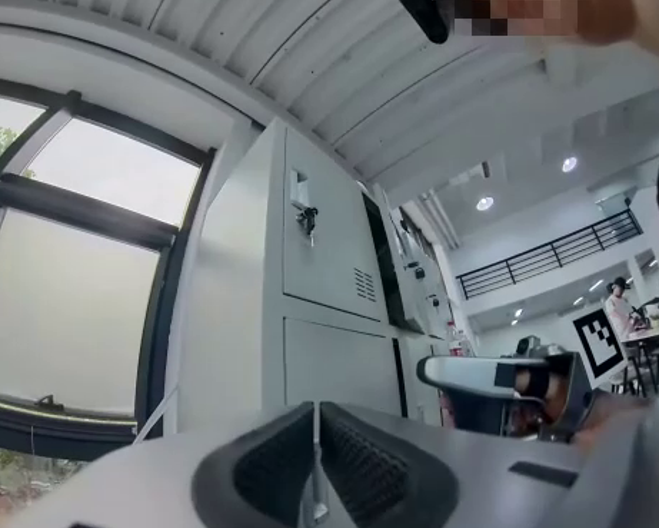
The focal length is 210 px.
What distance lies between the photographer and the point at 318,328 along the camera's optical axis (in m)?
0.286

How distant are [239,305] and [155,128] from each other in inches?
57.97

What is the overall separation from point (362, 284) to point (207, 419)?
0.370 metres

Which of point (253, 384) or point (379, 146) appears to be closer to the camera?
point (253, 384)

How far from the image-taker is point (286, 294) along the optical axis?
271 mm

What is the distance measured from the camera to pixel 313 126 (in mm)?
1490

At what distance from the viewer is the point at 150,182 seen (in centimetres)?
91.9

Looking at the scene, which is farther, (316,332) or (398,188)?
(398,188)

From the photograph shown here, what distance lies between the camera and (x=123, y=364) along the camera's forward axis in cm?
56.4

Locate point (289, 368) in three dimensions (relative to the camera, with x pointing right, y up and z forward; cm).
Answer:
(-4.5, -11.9, 22.4)

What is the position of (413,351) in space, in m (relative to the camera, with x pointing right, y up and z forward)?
(0.221, -0.220, 0.510)

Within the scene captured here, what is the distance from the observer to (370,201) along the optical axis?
70.3 cm

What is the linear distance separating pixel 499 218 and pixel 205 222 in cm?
792.6

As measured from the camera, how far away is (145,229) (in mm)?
736

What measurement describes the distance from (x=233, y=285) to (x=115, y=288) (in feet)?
2.623

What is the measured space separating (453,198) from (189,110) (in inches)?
242.51

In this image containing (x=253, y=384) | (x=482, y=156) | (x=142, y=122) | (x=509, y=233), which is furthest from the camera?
(x=509, y=233)

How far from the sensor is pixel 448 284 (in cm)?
625.2

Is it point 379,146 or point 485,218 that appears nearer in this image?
point 379,146

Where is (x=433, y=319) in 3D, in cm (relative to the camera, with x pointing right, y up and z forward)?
(37.2, -18.9, 71.1)

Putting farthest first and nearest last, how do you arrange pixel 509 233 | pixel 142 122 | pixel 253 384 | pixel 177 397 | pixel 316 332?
pixel 509 233, pixel 142 122, pixel 177 397, pixel 316 332, pixel 253 384

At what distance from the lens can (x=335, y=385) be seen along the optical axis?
26.6cm

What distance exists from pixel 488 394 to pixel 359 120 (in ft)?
5.836
